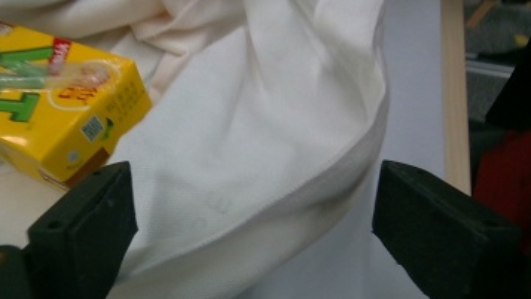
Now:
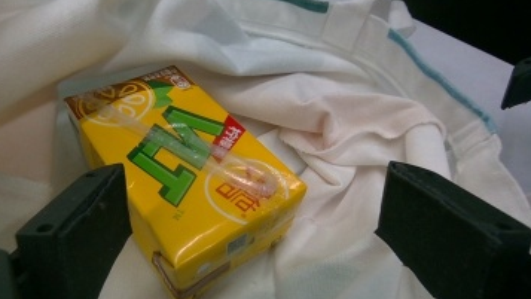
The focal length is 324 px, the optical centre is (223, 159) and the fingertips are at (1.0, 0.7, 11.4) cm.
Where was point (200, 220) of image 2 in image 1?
[51, 123]
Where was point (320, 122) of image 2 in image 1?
[158, 2]
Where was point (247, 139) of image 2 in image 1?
[77, 48]
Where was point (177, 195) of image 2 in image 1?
[26, 114]
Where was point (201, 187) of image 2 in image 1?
[46, 100]
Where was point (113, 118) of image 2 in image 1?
out of view
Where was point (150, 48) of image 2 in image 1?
out of view
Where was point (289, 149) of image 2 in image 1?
[146, 45]
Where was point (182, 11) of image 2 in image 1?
out of view
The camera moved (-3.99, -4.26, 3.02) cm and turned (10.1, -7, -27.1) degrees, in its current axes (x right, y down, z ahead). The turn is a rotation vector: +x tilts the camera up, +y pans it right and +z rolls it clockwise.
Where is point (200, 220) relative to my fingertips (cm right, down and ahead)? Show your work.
Match in image 1: (51, 123)
Lens distortion: small
With the camera's turn undone = (51, 123) rotated by (-10.1, 7, 27.1) degrees = (120, 118)
Disparity in y = 118 − 220 = -102 px
Pixels from centre = 118 − 159 = -41 px
Depth = (focal length × move down − pixels from centre × move ahead) / disparity = (324 × (-4.26) − (-41) × 3.02) / (-102) = (-1380.24 − (-123.82)) / (-102) = -1256.42 / (-102) = 12.3 cm
Right of the camera = (x − centre x) × depth / focal length = (200 − 223) × 12.3 / 324 = -0.9 cm
Down from the camera = (y − centre y) × depth / focal length = (220 − 159) × 12.3 / 324 = 2.3 cm
Offset = (right, down, depth) − fingertips = (-0.9, 2.3, 12.3) − (1.0, 0.7, 11.4) = (-1.9, 1.6, 0.9) cm
Would closing now pinch that exact spot? no
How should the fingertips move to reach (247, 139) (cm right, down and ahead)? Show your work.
Match in image 1: (77, 48)
Lens distortion: small
With the camera's turn undone = (77, 48) rotated by (-10.1, 7, 27.1) degrees = (175, 70)
Disparity in x = 175 − 247 = -72 px
Pixels from centre = 175 − 223 = -48 px
Depth = (focal length × move right − pixels from centre × move ahead) / disparity = (324 × (-3.99) − (-48) × 3.02) / (-72) = (-1292.76 − (-144.96)) / (-72) = -1147.8 / (-72) = 15.9 cm
Right of the camera = (x − centre x) × depth / focal length = (247 − 223) × 15.9 / 324 = 1.2 cm
Down from the camera = (y − centre y) × depth / focal length = (139 − 159) × 15.9 / 324 = -1.0 cm
Offset = (right, down, depth) − fingertips = (1.2, -1.0, 15.9) − (1.0, 0.7, 11.4) = (0.2, -1.7, 4.5) cm
Would closing now pinch that exact spot? no
